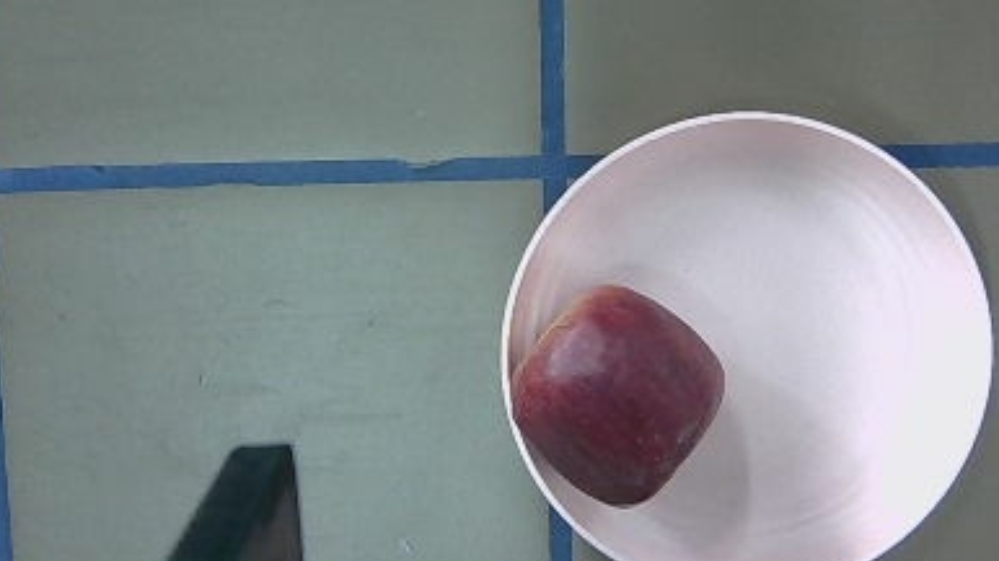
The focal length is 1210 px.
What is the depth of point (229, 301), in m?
0.508
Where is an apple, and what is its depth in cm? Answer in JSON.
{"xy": [617, 394], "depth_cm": 43.3}
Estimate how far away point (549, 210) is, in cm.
50.6
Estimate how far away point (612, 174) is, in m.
0.481
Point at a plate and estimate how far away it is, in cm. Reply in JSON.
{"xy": [837, 316], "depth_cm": 50.6}
